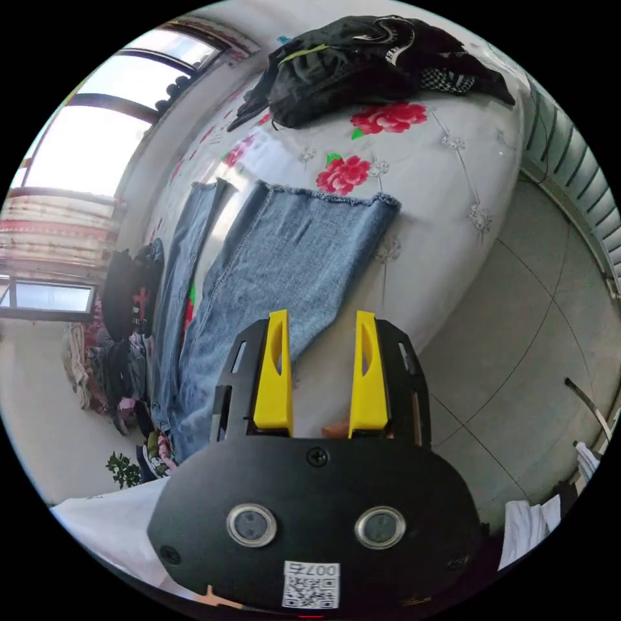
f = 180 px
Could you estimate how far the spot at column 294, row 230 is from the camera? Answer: 31.6 centimetres
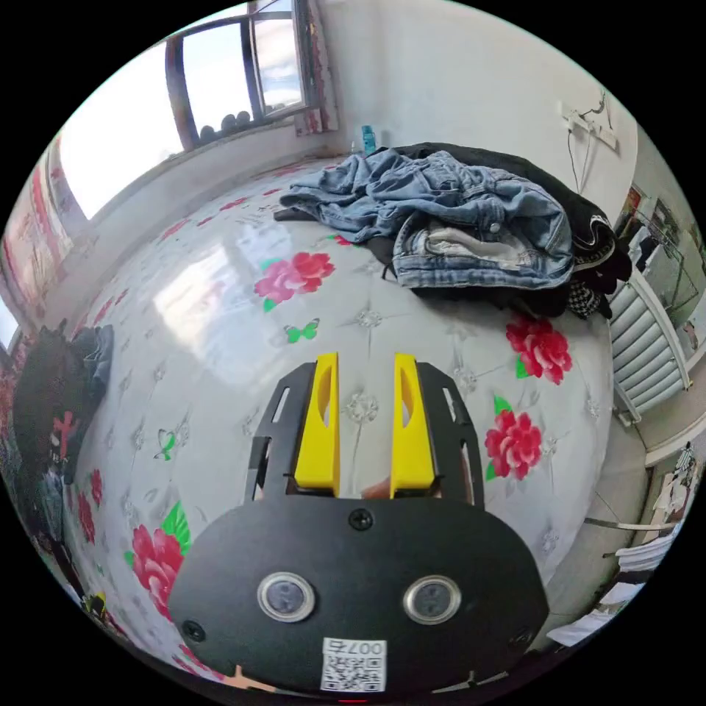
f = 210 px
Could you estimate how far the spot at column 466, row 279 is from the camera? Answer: 30.6 centimetres
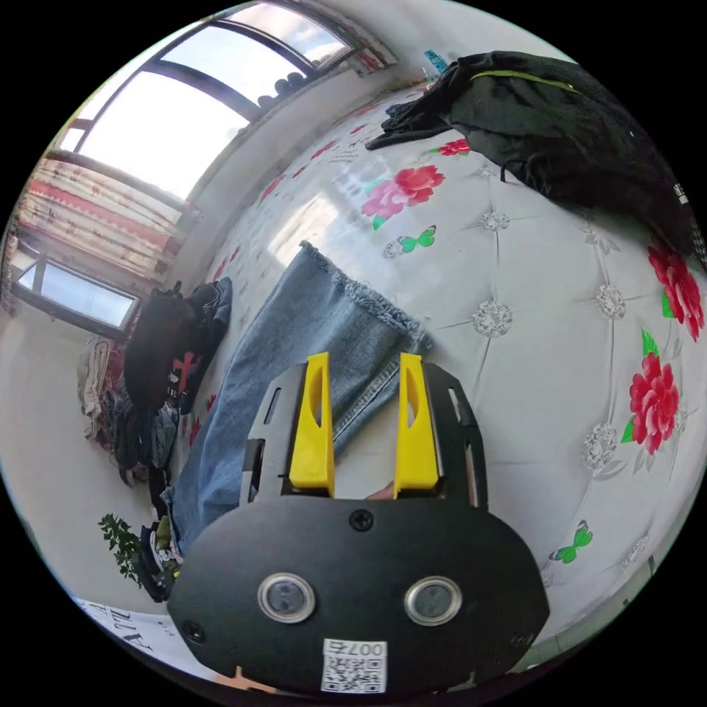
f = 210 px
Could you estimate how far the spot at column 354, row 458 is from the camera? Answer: 24.7 centimetres
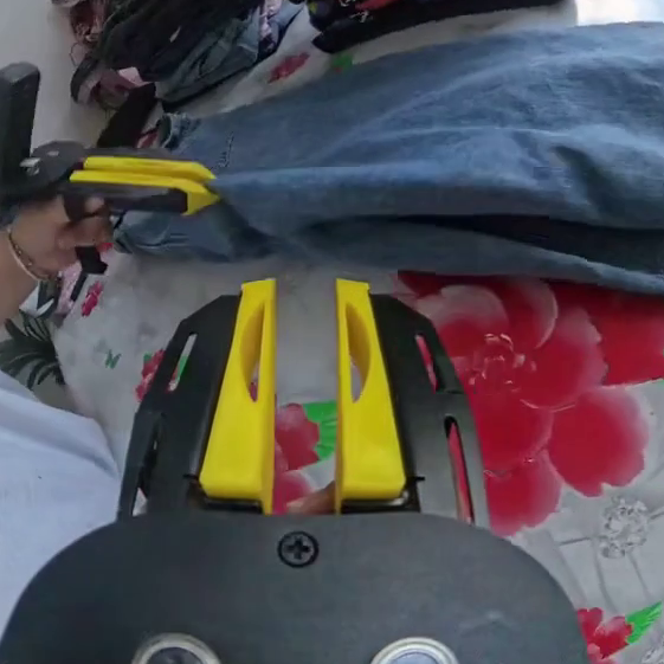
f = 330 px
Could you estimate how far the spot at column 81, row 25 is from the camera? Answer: 91.8 centimetres
